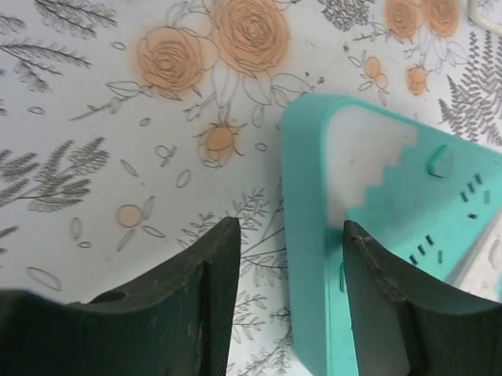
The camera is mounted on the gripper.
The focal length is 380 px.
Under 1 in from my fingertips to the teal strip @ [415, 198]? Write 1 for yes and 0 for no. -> 0
